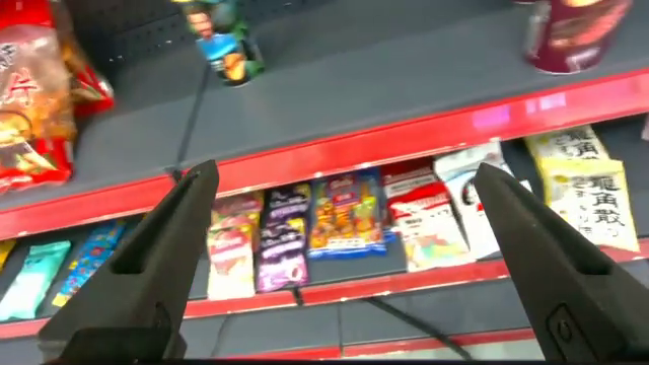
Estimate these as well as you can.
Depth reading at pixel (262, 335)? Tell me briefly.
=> In this image, the depth of pixel (262, 335) is roughly 1033 mm.
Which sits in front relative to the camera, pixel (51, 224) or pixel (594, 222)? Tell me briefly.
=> Between pixel (51, 224) and pixel (594, 222), the lens is nearest to pixel (51, 224).
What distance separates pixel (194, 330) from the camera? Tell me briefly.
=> Relative to the camera, pixel (194, 330) sits at a depth of 1096 mm.
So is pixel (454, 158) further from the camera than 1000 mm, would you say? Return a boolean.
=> false
